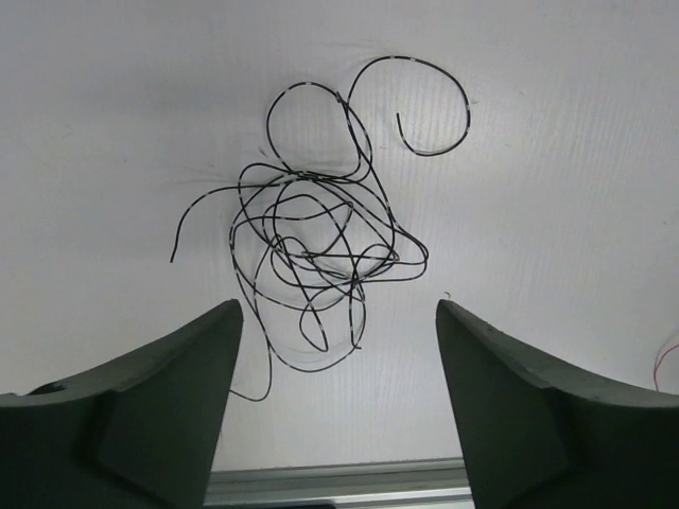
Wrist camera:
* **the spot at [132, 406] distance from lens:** 7.6 centimetres
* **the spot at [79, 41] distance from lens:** 23.5 centimetres
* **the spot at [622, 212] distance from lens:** 29.4 centimetres
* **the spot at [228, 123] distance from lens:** 25.5 centimetres
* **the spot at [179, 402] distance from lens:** 9.7 centimetres
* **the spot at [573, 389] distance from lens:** 7.0 centimetres
